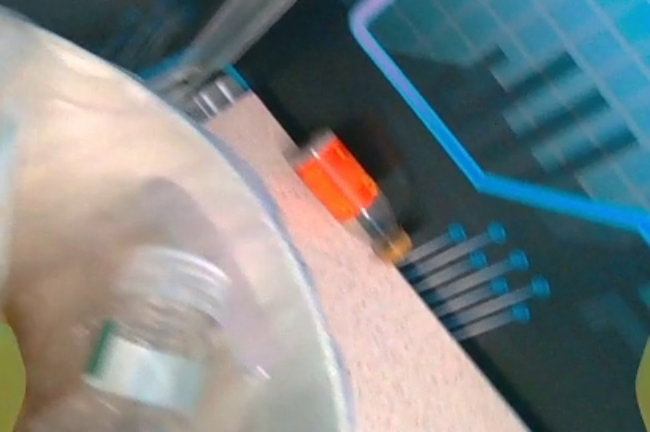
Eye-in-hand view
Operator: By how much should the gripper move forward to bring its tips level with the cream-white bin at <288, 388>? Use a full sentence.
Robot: For the fingertips to be even with the cream-white bin at <288, 388>, the arm must advance 3.6 inches.
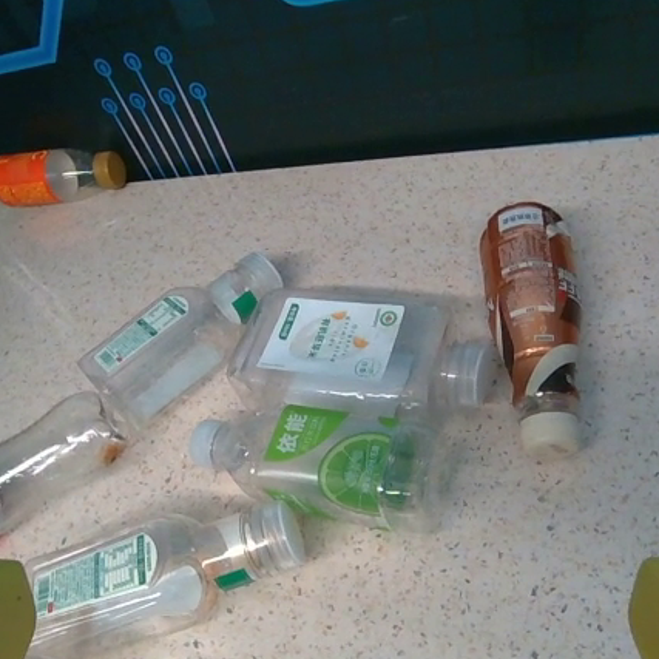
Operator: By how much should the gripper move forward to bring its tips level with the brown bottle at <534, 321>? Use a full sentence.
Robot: For the fingertips to be even with the brown bottle at <534, 321>, the arm must advance 10.4 inches.
